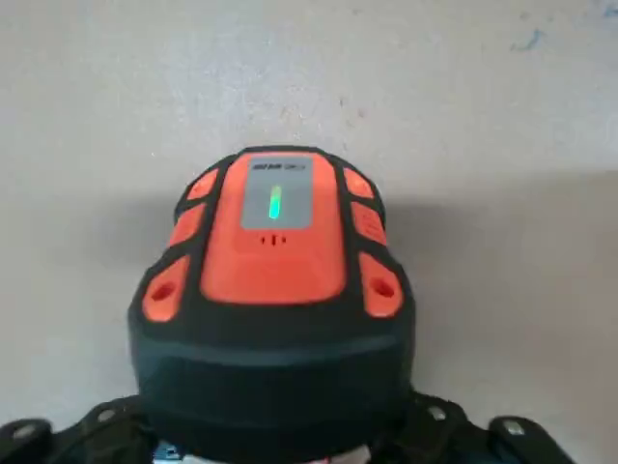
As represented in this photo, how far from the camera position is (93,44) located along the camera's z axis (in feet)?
0.482

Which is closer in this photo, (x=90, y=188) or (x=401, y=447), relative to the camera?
(x=401, y=447)

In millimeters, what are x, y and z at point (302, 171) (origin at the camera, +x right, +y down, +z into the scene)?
(-3, -19, 112)

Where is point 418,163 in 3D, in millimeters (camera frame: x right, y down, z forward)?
(46, -31, 160)

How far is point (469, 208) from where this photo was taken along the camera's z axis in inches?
6.46

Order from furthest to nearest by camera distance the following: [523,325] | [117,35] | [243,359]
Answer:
[523,325] > [117,35] > [243,359]

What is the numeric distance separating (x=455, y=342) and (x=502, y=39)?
0.134 meters

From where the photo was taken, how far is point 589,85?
0.514 feet

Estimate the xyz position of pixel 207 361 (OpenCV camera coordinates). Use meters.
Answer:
(-0.019, 0.022, 0.067)

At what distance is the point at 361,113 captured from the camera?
0.155 m

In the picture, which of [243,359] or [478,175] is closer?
[243,359]

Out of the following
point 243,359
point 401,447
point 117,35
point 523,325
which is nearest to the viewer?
point 243,359

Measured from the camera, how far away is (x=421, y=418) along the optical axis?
0.096 metres

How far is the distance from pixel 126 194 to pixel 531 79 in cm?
17.7

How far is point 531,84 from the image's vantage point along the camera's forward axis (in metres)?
0.156

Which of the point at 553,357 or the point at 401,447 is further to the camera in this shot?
the point at 553,357

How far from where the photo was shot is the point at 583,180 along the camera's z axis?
0.537 feet

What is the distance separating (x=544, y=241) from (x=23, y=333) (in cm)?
23.9

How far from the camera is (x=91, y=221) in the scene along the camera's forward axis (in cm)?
15.9

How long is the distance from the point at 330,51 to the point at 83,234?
0.426 feet

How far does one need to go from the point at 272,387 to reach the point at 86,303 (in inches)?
5.33

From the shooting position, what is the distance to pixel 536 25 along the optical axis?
0.497 ft

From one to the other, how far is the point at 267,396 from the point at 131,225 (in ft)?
0.394
